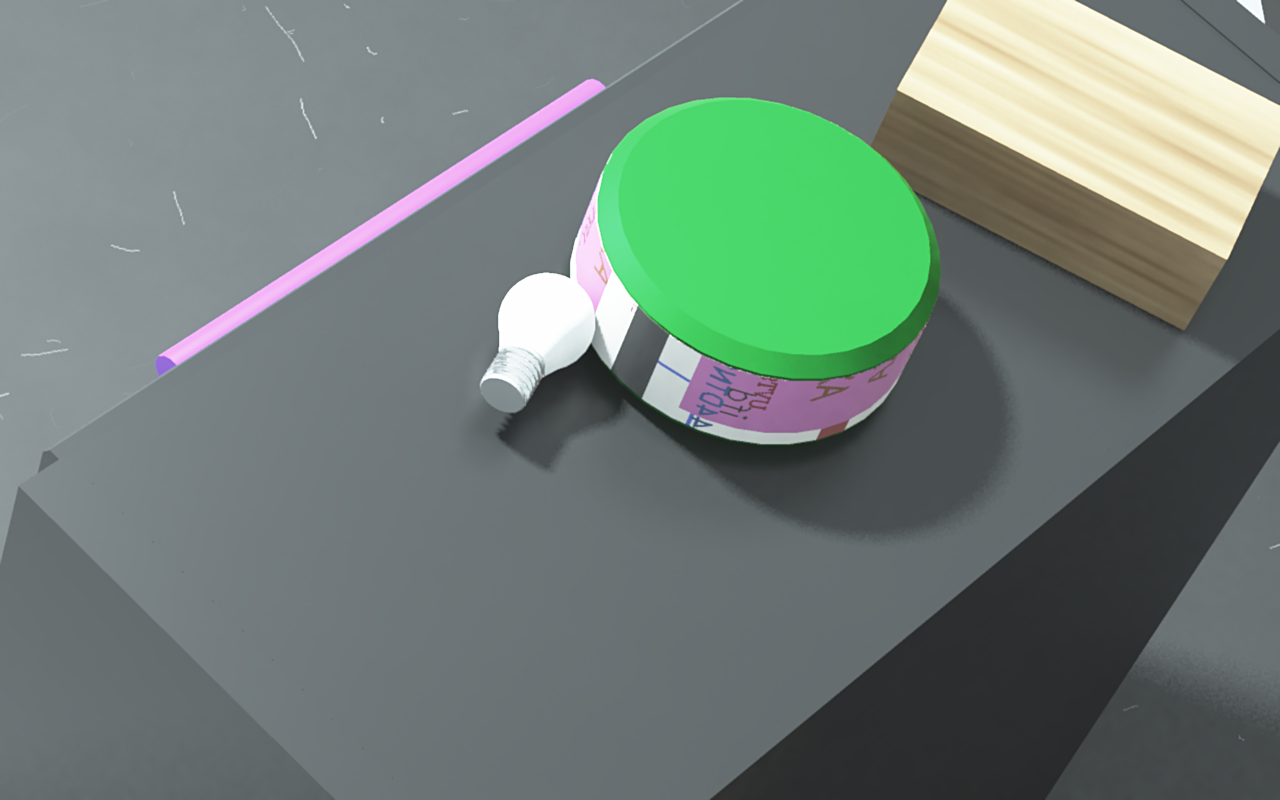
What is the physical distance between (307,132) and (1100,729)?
1.149ft

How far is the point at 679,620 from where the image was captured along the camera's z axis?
90.1 centimetres

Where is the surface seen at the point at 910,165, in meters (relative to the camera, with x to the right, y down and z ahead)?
(0.068, -0.059, 0.994)

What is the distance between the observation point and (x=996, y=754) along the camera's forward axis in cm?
114.3

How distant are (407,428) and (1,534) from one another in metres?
0.387

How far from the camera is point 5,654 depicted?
3.016 ft

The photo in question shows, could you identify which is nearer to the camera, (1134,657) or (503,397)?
(503,397)

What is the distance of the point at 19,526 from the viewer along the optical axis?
2.900ft

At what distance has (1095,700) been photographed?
3.999ft

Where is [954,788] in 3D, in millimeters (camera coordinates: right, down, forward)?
(90, 111, 1128)

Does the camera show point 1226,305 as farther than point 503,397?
Yes

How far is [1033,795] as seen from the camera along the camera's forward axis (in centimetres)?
126.3

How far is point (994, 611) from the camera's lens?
38.51 inches

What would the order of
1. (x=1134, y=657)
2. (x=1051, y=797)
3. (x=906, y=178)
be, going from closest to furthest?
(x=906, y=178), (x=1134, y=657), (x=1051, y=797)

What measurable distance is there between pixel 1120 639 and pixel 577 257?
29.6 centimetres

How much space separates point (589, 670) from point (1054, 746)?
367 mm

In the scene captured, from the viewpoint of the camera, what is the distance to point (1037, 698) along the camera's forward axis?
3.701 feet

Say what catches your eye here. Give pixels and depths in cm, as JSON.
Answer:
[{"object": "bulb", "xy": [537, 337], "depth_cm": 91.5}]
